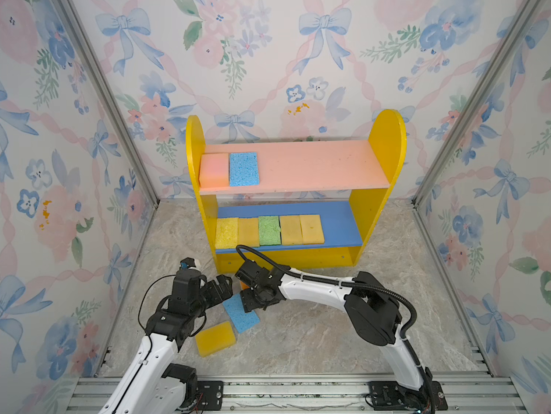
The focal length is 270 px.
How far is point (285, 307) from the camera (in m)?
0.92
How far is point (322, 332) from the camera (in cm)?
86.9
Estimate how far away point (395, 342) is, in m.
0.56
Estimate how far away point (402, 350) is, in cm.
58.3
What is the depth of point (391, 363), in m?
0.62
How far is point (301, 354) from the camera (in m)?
0.83
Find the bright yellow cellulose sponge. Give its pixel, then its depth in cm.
(226, 228), 93.1 cm
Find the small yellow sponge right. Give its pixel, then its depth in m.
(312, 230), 0.923 m
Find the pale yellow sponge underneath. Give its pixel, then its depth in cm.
(291, 232), 91.9 cm
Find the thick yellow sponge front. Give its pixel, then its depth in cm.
(209, 340), 83.1 cm
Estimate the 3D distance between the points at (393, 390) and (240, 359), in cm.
43.6
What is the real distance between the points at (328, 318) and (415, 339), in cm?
27.1
